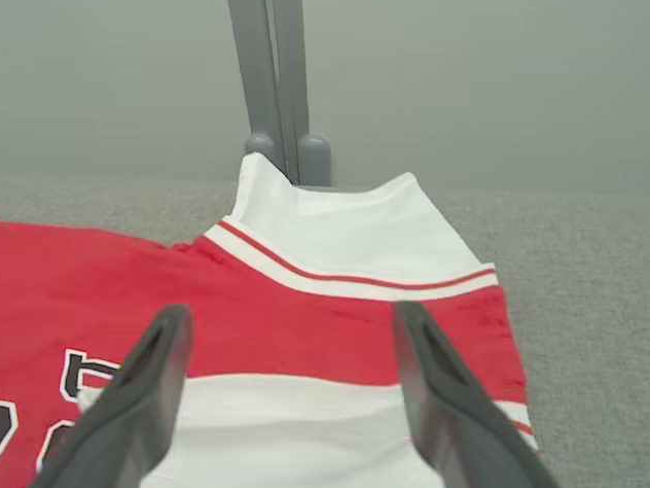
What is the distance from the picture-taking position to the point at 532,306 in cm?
25.9

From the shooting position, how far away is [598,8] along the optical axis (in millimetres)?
490

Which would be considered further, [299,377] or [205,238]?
[205,238]

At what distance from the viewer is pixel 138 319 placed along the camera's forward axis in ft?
0.83

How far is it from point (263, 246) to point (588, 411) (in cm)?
17.2

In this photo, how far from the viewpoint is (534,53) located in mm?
524

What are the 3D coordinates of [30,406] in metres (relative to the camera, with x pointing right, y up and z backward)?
(-0.135, -0.074, -0.214)

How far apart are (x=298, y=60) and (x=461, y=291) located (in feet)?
1.29

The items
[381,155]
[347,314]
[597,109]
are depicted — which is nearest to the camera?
[347,314]

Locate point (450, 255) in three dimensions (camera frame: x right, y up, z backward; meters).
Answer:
(0.066, -0.007, -0.276)

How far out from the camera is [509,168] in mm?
614

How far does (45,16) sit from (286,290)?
51.2 centimetres

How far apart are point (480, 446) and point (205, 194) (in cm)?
31.1

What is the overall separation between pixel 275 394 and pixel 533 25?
45.3cm

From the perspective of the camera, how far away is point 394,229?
0.30 m

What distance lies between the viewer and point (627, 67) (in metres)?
0.52

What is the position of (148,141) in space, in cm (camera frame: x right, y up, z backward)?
(-23.5, 13.6, -66.5)

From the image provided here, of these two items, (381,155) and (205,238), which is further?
(381,155)

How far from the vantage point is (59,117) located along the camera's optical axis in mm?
658

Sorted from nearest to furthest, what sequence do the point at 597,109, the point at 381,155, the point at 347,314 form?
the point at 347,314, the point at 597,109, the point at 381,155

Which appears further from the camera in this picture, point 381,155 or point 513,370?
point 381,155

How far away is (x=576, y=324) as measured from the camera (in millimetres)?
250

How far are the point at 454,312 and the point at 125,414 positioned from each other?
191mm
